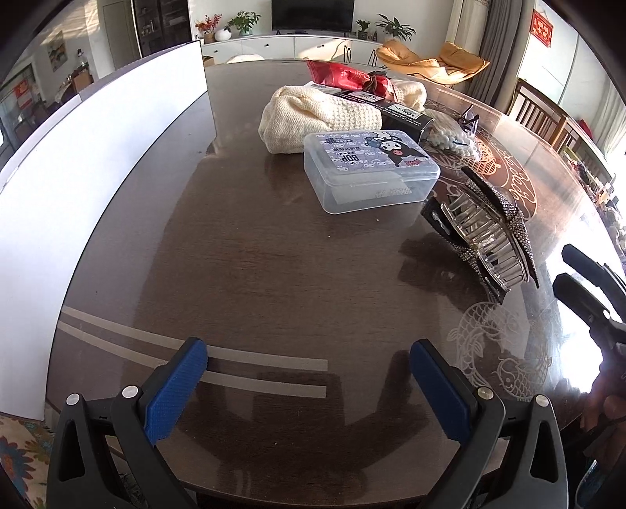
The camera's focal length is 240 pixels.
Between the worktop seen at [274, 274] and point [405, 204], what's the distance?
a. 115 mm
b. 73 mm
Answer: a
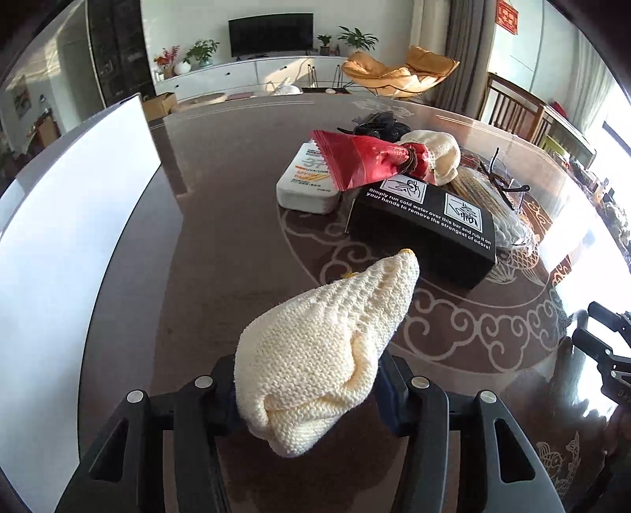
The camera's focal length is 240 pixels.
Between the red packet seen at [363, 162] and the black box seen at [426, 225], what's the distance?
a. 16 mm
b. 29 mm
c. 8 mm
d. 55 mm
Answer: d
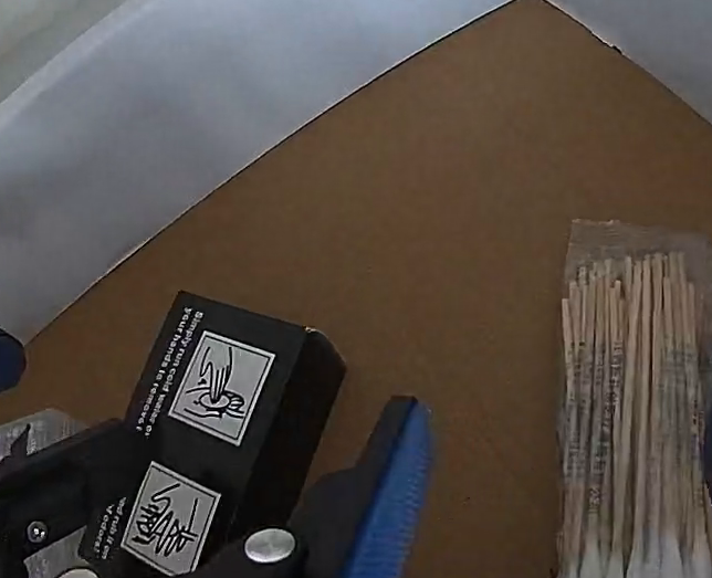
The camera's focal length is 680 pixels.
Between the box seen at [352, 1] and point [463, 221], what's the distance?
a. 105 mm
b. 62 mm
Answer: a
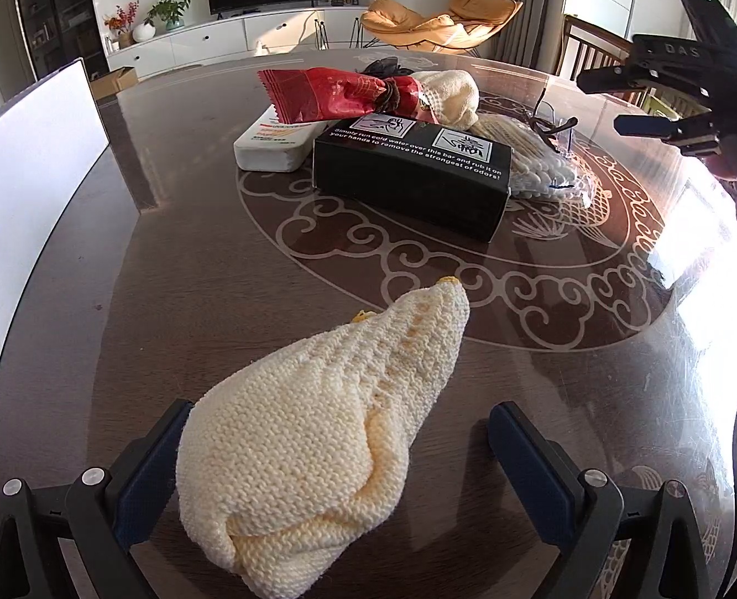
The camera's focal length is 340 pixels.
Between point [280, 39] and the cream knitted glove seen at [318, 449], what's the distance?
a. 1321 mm
b. 2820 mm
c. 6022 mm
Answer: b
